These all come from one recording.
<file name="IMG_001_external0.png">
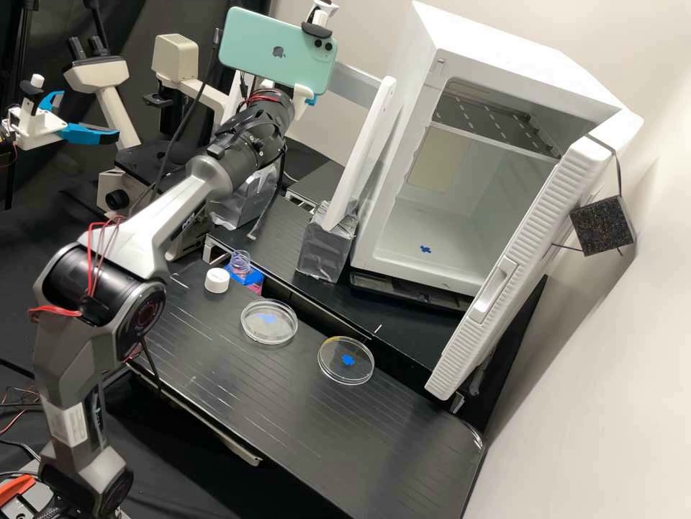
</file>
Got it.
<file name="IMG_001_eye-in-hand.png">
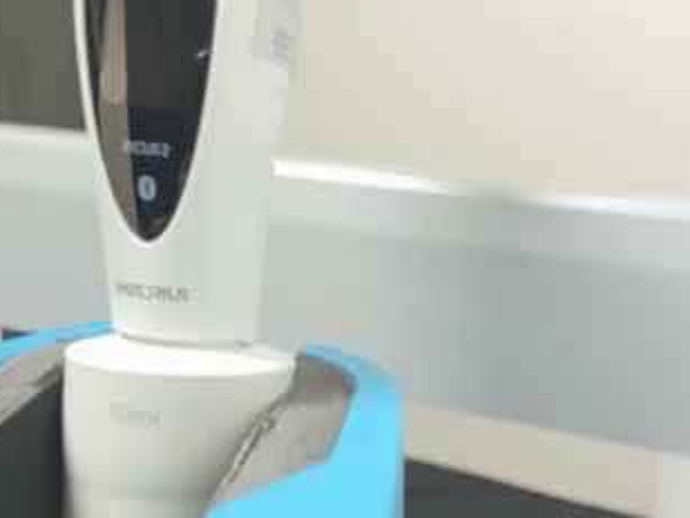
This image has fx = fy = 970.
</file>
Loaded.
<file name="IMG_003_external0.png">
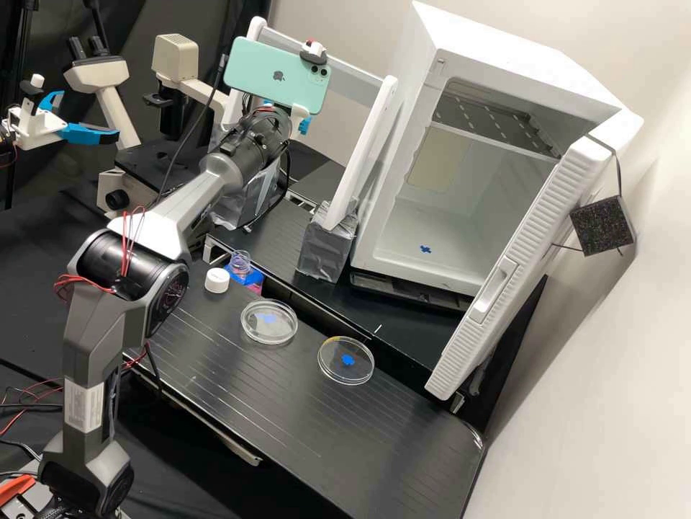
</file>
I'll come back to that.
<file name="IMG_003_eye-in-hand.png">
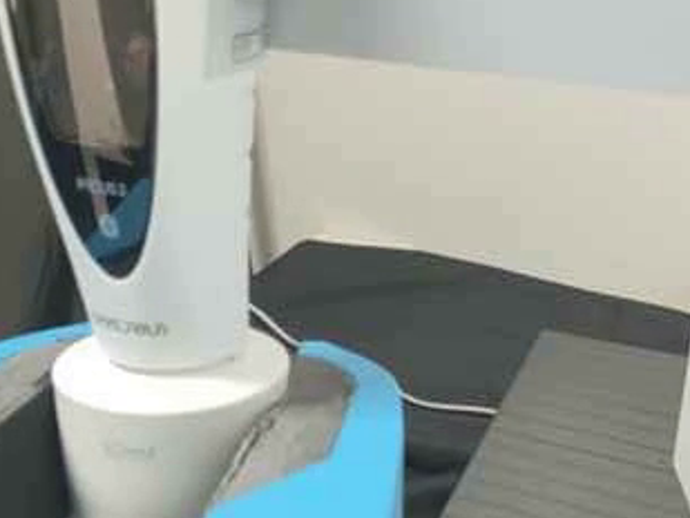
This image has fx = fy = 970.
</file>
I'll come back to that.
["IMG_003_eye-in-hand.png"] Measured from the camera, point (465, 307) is 1.016m away.
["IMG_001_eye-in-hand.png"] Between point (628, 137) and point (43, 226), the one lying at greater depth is point (628, 137).
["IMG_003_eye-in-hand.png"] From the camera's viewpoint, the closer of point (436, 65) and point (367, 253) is point (436, 65).
